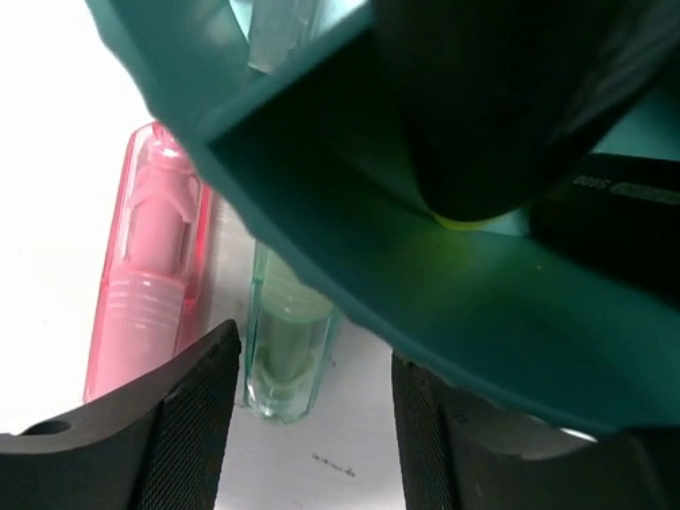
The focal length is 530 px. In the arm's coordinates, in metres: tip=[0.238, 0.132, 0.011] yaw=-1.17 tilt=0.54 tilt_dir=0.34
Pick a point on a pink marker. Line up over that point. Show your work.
Pink marker: at (157, 243)
Going straight down, the gripper lands at: (313, 333)
Gap right in the picture ≈ -0.039 m
Gap up in the picture ≈ 0.029 m
Picture right, in the arm's axes = (cos(yaw), sin(yaw)) = (cos(-1.17), sin(-1.17)) = (0.390, -0.921)
Picture up, in the arm's axes = (-sin(yaw), cos(yaw)) = (0.921, 0.390)
Move = gap right × picture right + gap up × picture up = -0.039 × (0.390, -0.921) + 0.029 × (0.921, 0.390) = (0.011, 0.047) m
Goal = tip + move = (0.238, 0.132) + (0.011, 0.047) = (0.249, 0.179) m
Distance to move = √(0.011² + 0.047²) = 0.048 m
Already lined up (within 0.02 m)? 0.048 ≥ 0.02, so no
